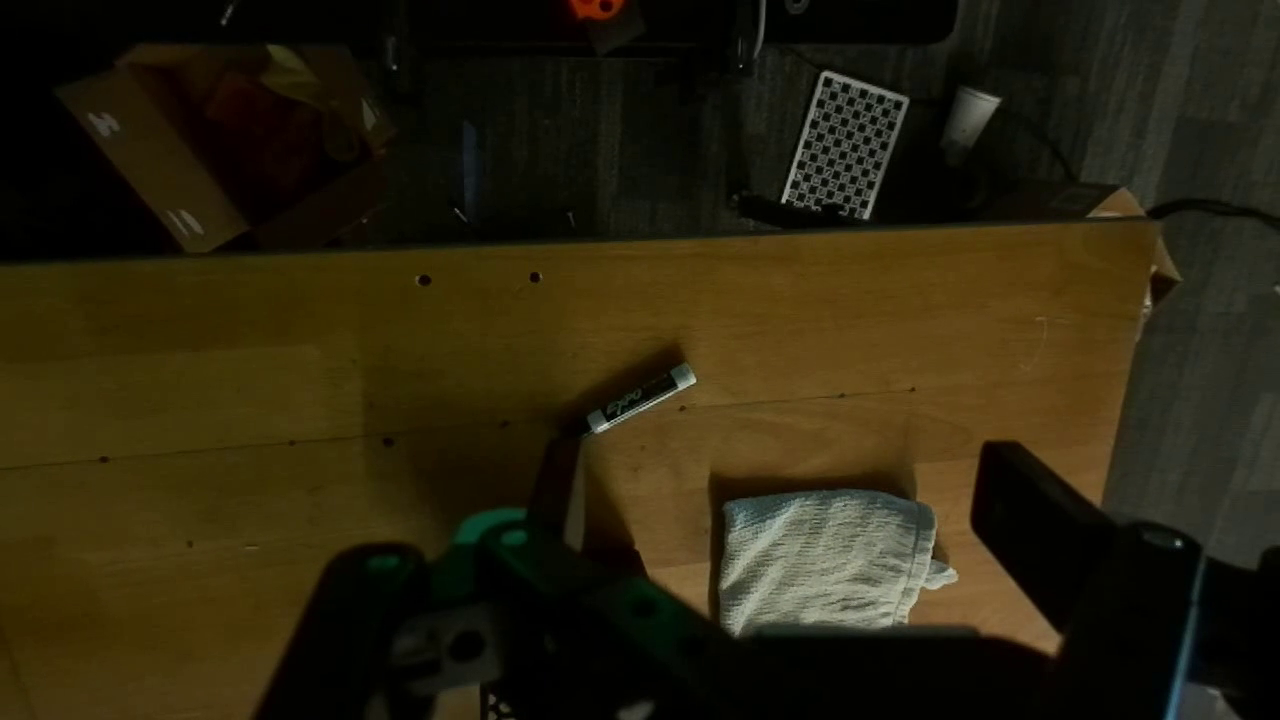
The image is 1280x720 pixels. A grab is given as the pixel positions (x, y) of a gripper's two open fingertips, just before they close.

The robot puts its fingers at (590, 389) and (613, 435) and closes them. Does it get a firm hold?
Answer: Yes

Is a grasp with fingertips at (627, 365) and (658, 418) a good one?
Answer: Yes

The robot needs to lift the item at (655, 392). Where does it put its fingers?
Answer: [[628, 376], [648, 412]]

